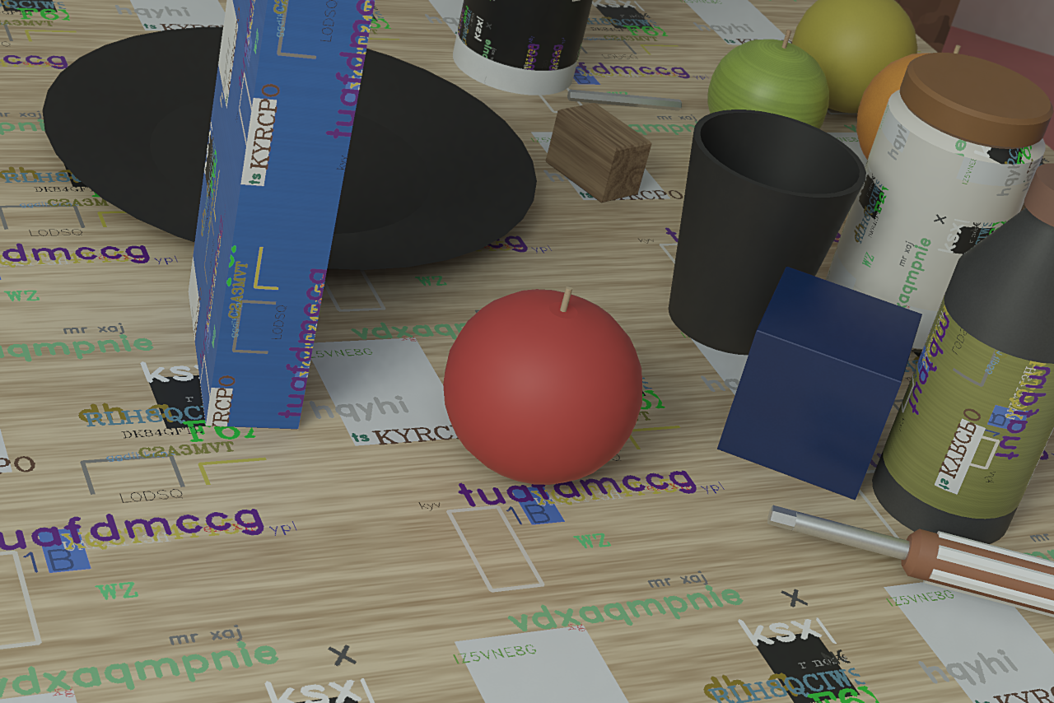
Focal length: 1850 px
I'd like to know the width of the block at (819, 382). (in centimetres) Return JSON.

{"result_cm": 6.0}

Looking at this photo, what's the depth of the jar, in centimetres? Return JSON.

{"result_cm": 82.2}

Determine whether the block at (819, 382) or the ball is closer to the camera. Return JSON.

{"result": "block"}

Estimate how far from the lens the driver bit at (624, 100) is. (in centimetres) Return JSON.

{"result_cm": 103.3}

